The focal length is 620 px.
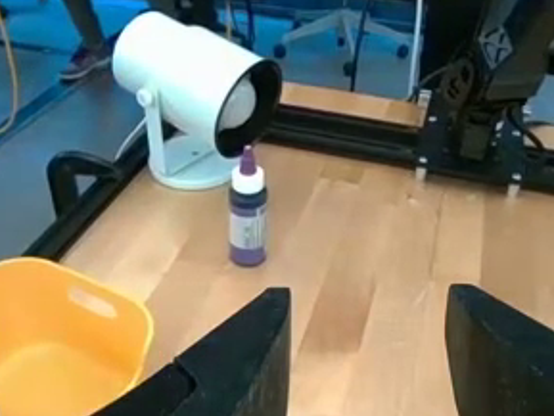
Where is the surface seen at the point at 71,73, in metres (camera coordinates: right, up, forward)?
(-0.972, 0.639, 3.018)

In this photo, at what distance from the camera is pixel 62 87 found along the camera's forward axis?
2.954 meters

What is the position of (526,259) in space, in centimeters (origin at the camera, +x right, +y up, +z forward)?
(25.4, -5.3, 61.6)

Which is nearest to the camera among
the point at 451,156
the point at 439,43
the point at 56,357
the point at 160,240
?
the point at 56,357

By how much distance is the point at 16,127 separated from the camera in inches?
103.50

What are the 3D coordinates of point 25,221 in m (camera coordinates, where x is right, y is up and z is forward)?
(-0.824, -0.045, 2.096)

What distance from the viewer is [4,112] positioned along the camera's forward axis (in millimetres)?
2744

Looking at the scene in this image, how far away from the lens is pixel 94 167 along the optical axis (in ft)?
2.198

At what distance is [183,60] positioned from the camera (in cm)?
63.3

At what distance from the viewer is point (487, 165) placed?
2.349 ft

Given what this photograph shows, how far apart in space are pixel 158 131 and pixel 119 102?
2.280m

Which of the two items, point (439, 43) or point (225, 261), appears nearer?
point (225, 261)

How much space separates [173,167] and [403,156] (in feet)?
0.903

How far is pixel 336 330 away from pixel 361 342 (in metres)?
0.025

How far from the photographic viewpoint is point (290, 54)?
3.088m

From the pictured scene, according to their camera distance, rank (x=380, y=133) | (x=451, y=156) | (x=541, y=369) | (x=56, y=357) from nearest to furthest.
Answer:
(x=541, y=369)
(x=56, y=357)
(x=451, y=156)
(x=380, y=133)

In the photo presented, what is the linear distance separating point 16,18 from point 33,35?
0.927ft

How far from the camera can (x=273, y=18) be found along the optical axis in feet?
10.938

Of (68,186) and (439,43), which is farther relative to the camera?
(439,43)

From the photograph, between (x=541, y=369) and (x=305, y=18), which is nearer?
(x=541, y=369)

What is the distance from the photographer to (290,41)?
3.134 metres

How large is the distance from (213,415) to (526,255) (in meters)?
0.619

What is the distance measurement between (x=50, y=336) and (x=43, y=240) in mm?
123
